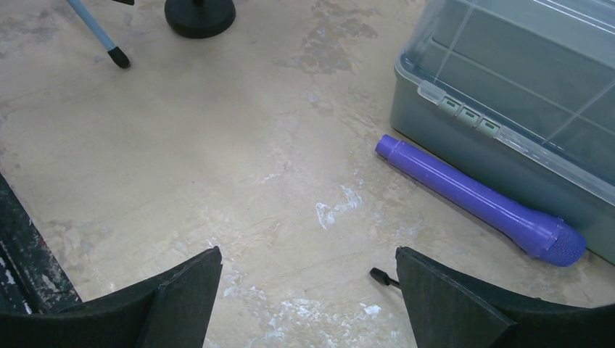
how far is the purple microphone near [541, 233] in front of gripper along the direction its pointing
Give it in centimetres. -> approximately 10.6 cm
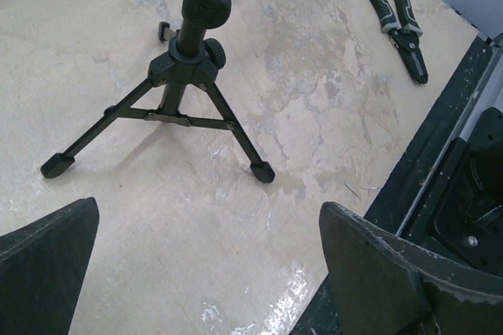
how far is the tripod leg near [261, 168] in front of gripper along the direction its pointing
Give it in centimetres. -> approximately 10.4 cm
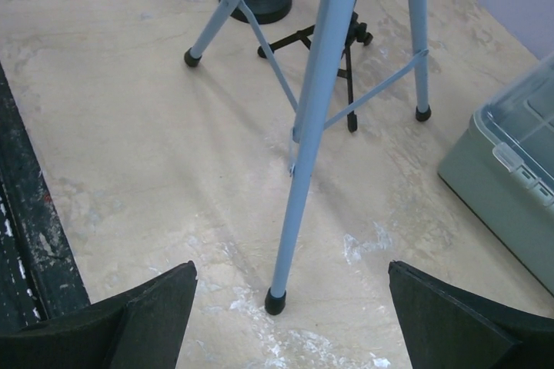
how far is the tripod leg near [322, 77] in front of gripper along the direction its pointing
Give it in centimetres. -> approximately 10.1 cm
